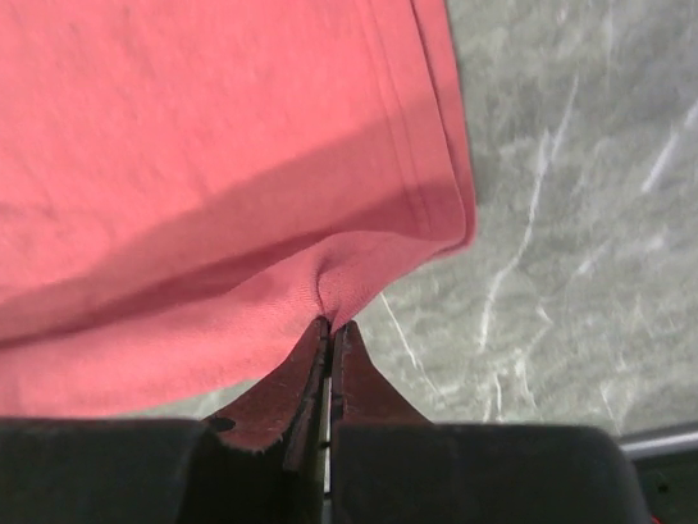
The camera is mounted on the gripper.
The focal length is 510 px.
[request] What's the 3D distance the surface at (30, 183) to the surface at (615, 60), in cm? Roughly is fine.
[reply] 26 centimetres
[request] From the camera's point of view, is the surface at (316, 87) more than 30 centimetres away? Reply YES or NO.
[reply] NO
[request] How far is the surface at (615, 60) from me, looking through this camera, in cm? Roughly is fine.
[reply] 19 centimetres
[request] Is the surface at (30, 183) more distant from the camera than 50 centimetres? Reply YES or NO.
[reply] NO
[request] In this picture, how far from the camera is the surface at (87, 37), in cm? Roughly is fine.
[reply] 20 centimetres
